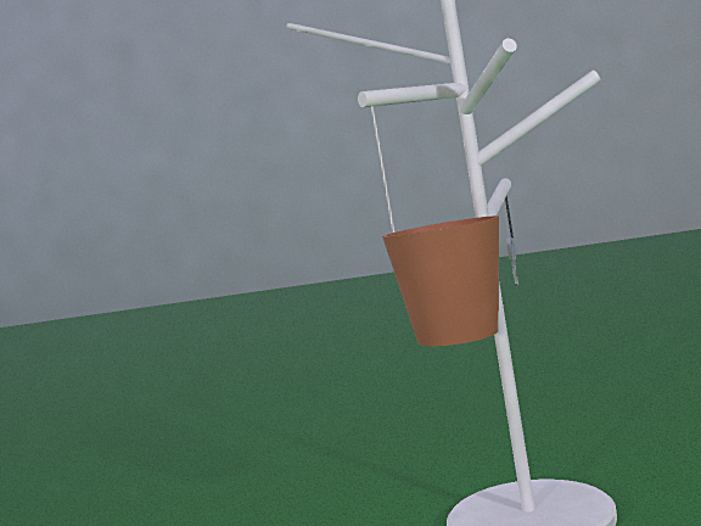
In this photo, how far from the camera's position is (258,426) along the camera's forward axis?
125.5cm

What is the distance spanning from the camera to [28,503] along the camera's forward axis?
1.069 meters

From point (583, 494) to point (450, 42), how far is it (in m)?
0.421

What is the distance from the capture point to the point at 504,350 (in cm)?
72.0

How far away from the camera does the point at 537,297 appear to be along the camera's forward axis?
202.0cm

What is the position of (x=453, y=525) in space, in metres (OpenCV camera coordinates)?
(0.093, 0.236, 0.731)

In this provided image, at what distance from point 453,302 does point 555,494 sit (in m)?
0.270

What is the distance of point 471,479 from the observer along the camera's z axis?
87.6 cm

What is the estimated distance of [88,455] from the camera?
4.138 ft

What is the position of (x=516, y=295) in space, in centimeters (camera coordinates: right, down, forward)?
(42.7, 8.4, 211.9)

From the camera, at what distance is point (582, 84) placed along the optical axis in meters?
0.699

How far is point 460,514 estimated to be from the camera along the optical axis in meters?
0.752

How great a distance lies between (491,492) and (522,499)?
0.063 m

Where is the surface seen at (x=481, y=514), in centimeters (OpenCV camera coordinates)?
(12.0, 23.0, 74.4)

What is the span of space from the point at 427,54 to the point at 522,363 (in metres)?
0.762

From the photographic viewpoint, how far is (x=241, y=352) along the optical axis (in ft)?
6.537
